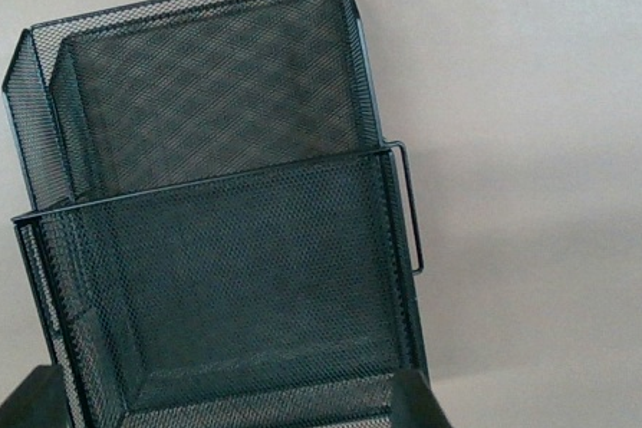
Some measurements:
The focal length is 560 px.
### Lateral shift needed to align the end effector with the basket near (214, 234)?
My estimate is 1.5in left.

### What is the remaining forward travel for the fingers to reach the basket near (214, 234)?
13.4in in the pointing direction.

